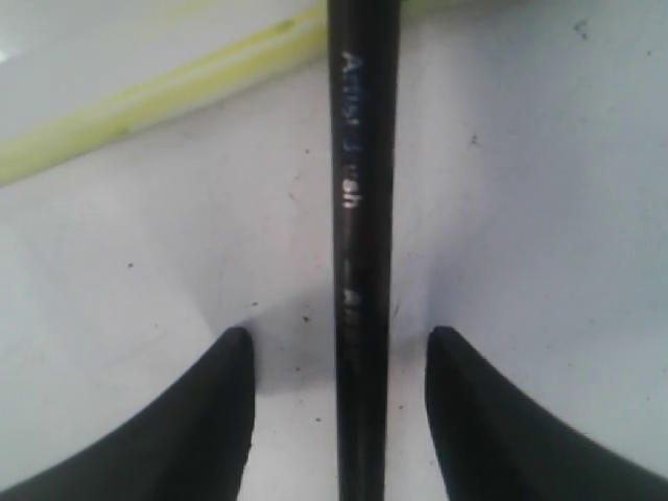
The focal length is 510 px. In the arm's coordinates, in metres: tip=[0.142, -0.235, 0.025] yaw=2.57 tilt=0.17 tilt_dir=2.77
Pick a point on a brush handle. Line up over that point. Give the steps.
Brush handle: pixel (362, 25)
Spot straight below the gripper: (340, 364)
Offset right in the picture: about -0.001 m
Offset up in the picture: about 0.072 m
Picture right, in the arm's axes = (cos(yaw), sin(yaw)) = (cos(2.57), sin(2.57)) = (-0.841, 0.541)
Picture up, in the arm's axes = (-sin(yaw), cos(yaw)) = (-0.541, -0.841)
Move = offset right * picture right + offset up * picture up = -0.001 * (-0.841, 0.541) + 0.072 * (-0.541, -0.841) = (-0.038, -0.061) m
Target = tip + move = (0.142, -0.235) + (-0.038, -0.061) = (0.104, -0.296) m
Distance to move = sqrt((-0.038)^2 + (-0.061)^2) = 0.072 m
Lined up already (within 0.02 m)? 0.072 >= 0.02, so no
